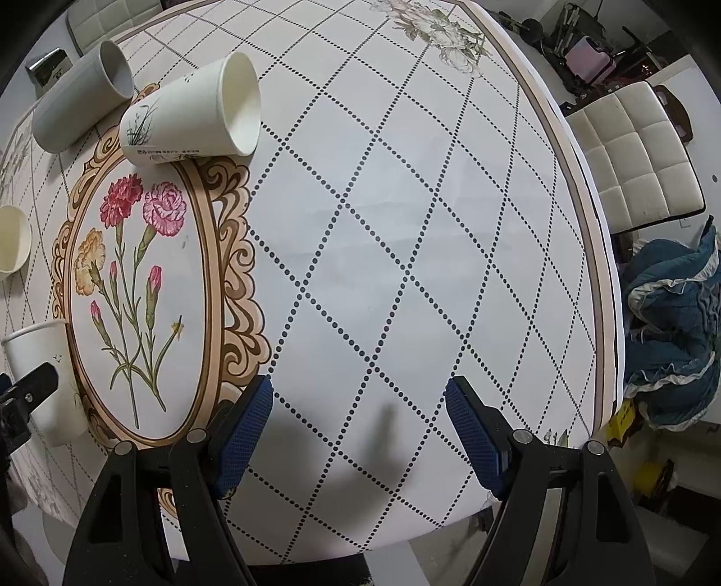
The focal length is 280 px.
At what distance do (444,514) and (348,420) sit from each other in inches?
5.06

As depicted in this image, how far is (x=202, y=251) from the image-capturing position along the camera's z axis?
15.7 cm

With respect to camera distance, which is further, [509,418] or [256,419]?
[509,418]

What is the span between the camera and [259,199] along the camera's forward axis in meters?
0.164

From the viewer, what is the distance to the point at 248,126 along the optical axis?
155mm

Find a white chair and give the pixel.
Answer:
(631, 153)

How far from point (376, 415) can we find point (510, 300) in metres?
0.130

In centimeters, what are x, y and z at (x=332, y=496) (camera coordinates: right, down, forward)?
(-1.8, 13.6, 16.5)

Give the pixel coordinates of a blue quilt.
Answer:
[676, 324]

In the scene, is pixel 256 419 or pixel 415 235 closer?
pixel 256 419

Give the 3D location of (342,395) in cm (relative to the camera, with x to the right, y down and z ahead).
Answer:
(-1.0, 5.6, 16.8)

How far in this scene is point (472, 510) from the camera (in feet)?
0.594

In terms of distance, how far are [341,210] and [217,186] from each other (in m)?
0.088

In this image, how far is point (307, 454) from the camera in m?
0.163

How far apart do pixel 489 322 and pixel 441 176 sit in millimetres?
112

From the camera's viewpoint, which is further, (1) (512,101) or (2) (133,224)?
(1) (512,101)

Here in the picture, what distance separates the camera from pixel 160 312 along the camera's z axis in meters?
0.151

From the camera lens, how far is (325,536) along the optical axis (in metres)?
0.162

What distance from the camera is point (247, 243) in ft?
0.530
